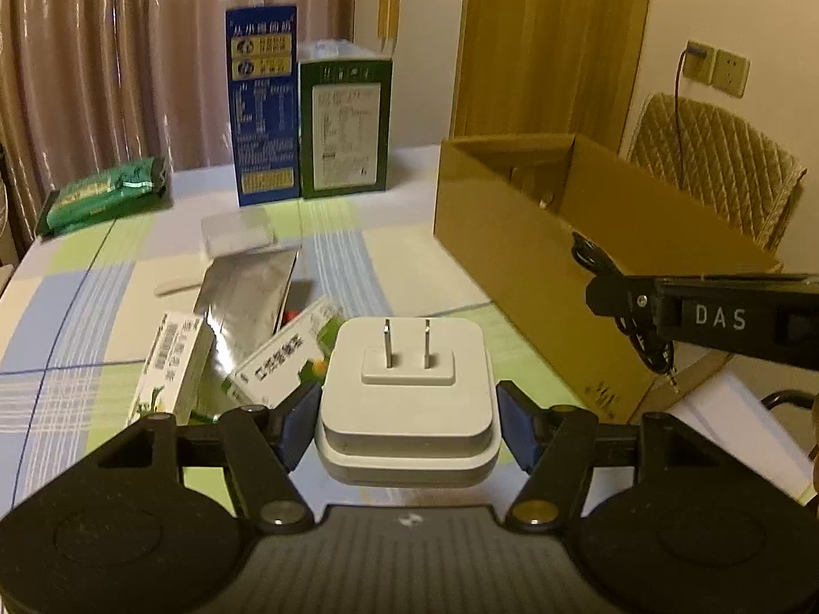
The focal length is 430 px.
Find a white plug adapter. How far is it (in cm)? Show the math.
Pixel: (408, 395)
Edges: (321, 401), (496, 403)
Size in the image = √((496 − 321)² + (403 − 401)²) = 175 px
True size ≈ 5.5 cm
Distance from the camera = focal length × true size ÷ size in the image = 430 × 5.5 ÷ 175 = 13.5 cm
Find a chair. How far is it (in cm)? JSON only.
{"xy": [715, 163], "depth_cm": 69.3}
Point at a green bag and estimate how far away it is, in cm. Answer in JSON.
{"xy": [101, 192], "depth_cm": 50.5}
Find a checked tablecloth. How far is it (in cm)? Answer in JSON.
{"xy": [66, 320], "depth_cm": 36.2}
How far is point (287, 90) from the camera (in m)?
0.506
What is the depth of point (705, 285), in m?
0.111
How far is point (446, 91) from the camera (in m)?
0.811
